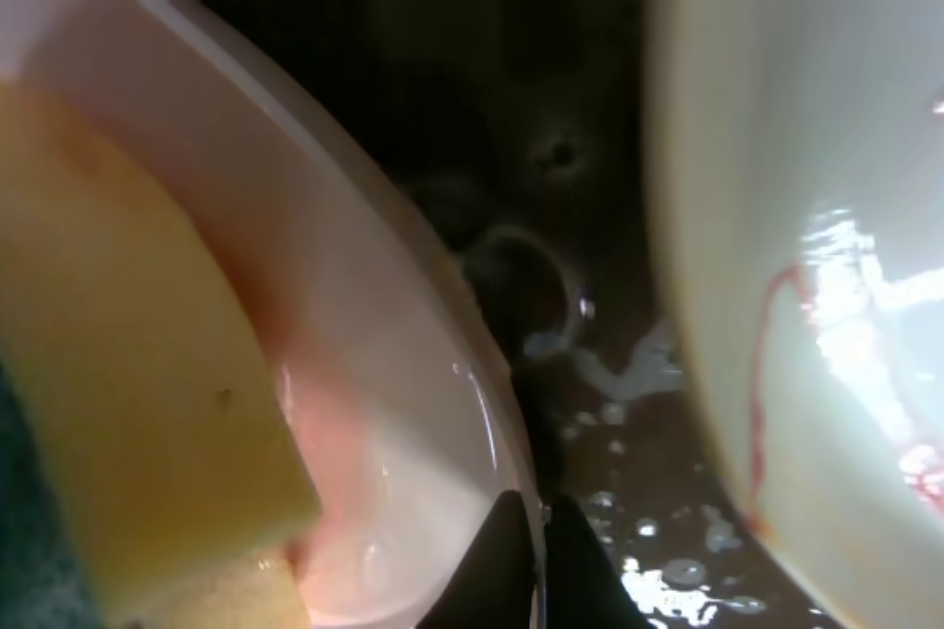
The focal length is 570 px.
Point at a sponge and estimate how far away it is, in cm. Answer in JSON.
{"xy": [119, 334], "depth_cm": 6.8}
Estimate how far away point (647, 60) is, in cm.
6.2
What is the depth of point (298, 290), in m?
0.09
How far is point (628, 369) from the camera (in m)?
0.08
